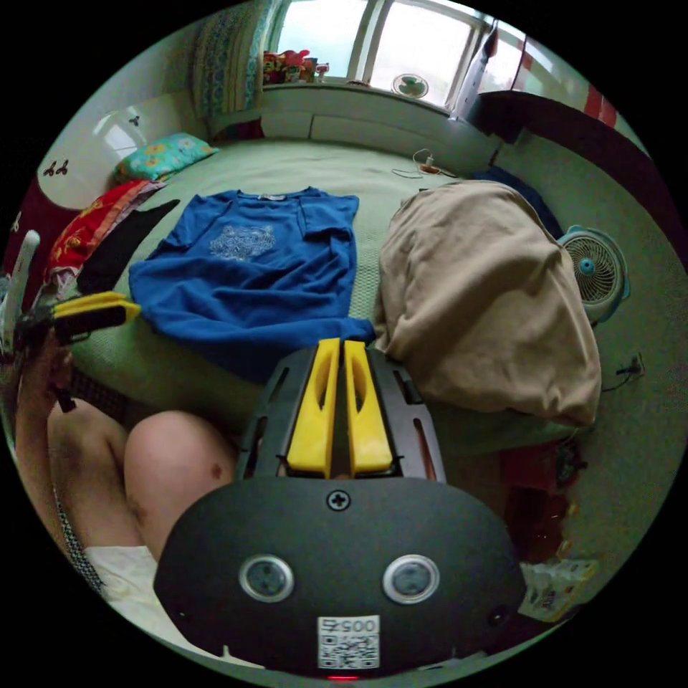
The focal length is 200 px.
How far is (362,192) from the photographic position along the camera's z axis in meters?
0.542

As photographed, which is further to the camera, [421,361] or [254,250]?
[254,250]

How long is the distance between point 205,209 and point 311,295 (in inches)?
18.38

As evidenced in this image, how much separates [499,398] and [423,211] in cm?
23.2

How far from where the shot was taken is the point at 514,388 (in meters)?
0.136

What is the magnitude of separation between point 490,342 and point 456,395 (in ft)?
0.176

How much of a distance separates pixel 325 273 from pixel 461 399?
29.0 cm

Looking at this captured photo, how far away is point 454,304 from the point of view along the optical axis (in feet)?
0.454

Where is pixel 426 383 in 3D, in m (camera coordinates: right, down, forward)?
(0.064, 0.028, 0.153)

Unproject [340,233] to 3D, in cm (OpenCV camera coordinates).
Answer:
(-1.5, -24.1, 38.0)

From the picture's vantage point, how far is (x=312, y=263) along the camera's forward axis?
33.6 cm

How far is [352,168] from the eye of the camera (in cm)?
70.1

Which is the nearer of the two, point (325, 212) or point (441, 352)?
point (441, 352)

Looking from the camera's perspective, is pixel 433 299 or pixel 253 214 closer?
pixel 433 299

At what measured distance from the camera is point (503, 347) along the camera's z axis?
0.140 metres

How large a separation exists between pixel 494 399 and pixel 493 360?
0.034 m

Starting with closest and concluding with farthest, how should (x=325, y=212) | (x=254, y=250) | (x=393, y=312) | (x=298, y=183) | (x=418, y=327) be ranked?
(x=418, y=327), (x=393, y=312), (x=254, y=250), (x=325, y=212), (x=298, y=183)

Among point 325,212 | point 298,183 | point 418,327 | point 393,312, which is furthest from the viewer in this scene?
point 298,183

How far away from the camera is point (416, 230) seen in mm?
190

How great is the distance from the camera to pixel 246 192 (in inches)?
18.62

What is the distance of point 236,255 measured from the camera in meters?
0.336

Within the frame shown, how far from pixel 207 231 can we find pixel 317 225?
0.889 ft

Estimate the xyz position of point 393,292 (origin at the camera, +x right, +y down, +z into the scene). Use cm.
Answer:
(4.6, -5.5, 18.9)
